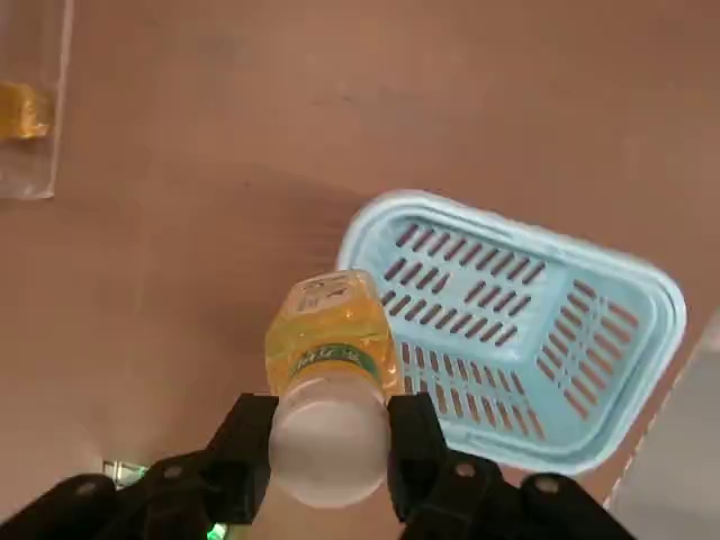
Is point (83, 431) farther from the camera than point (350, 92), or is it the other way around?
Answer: point (83, 431)
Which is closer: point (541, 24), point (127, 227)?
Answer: point (541, 24)
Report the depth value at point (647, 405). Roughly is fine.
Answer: 630 millimetres
